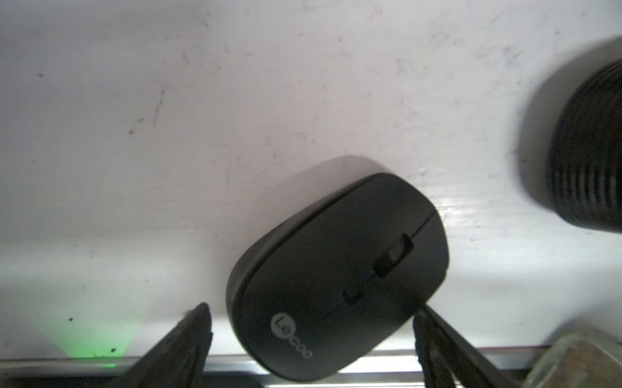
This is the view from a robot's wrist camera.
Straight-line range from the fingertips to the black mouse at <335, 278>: 2.7 centimetres.
